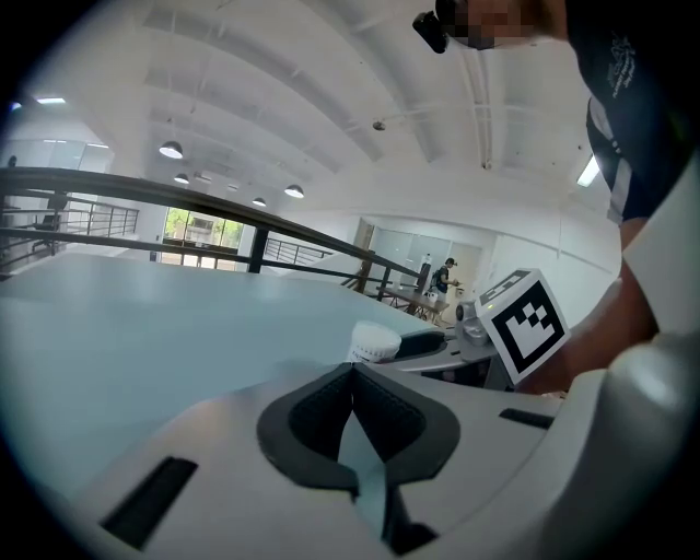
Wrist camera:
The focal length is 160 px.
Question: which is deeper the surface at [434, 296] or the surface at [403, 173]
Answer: Probably the surface at [403, 173].

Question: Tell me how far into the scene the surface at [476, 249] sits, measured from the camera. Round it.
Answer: Looks like 397 centimetres.

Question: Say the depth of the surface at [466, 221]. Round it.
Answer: Around 270 centimetres.

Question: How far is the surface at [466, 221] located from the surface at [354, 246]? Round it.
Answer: Just about 278 centimetres.

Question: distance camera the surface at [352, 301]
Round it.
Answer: The depth is 69 centimetres.

